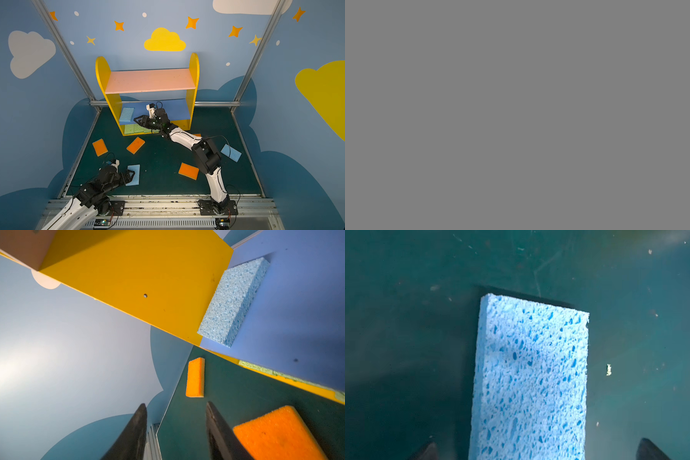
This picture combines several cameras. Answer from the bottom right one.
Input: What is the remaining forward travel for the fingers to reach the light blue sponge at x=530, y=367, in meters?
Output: approx. 0.042 m
